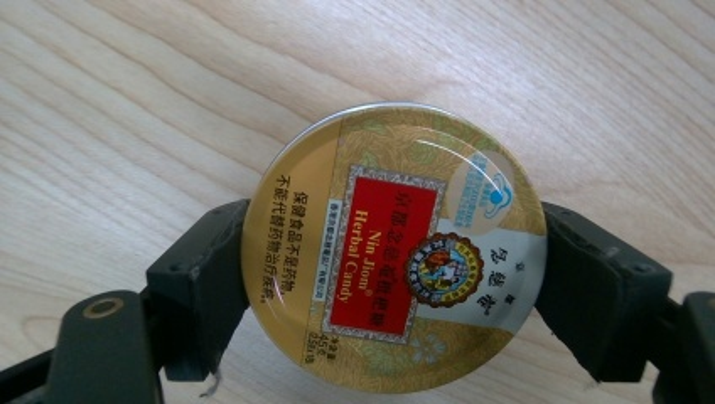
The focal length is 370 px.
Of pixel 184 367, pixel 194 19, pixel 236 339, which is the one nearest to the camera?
pixel 184 367

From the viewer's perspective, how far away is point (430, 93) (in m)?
0.098

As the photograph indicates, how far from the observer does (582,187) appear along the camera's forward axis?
0.103 metres

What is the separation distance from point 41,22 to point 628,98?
15.6cm

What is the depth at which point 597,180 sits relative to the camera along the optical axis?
0.103m

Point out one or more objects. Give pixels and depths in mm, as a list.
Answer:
- table (127, 110): 99 mm
- round candy tin (393, 248): 78 mm

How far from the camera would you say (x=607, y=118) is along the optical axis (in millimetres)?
99

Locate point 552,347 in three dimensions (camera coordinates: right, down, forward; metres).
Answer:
(0.062, 0.046, 0.115)

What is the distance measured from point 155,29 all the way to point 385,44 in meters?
0.060

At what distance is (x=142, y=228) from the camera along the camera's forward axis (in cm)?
10.7

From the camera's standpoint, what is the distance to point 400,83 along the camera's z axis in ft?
0.319

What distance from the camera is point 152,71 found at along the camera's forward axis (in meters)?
0.097

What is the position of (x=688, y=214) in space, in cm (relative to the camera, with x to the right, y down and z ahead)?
(9.6, 0.4, 10.5)

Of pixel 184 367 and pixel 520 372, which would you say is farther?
pixel 520 372

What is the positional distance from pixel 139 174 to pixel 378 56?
2.92 inches

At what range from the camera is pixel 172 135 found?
0.101 metres

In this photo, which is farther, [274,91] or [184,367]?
[274,91]

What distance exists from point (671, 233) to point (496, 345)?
0.069m
